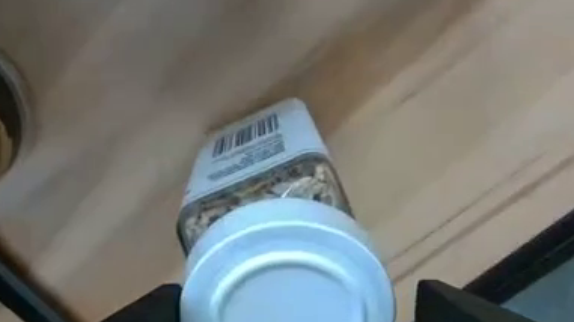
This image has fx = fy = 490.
Prompt: What's the hand-relative offset to the white-lidded jar located at <287, 294> (centimetres)? Leave out the unit. Positive means right and up and forward.
Response: (0, 1, -1)

